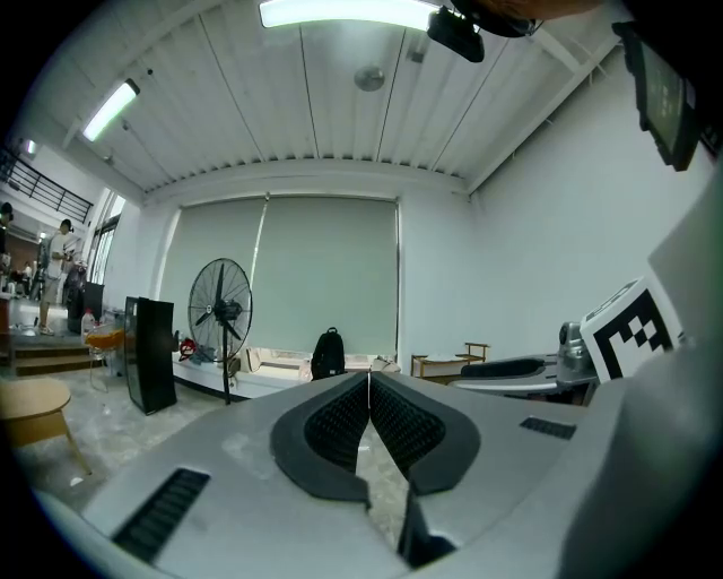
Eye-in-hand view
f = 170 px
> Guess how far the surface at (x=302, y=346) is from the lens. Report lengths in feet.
5.5ft.
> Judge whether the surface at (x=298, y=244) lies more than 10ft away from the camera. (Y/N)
N.
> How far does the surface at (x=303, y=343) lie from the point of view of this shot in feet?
5.5ft.
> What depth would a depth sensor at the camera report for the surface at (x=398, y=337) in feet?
5.8ft.
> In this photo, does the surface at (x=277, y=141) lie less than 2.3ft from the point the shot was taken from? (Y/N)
N.
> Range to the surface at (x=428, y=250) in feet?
5.8ft.
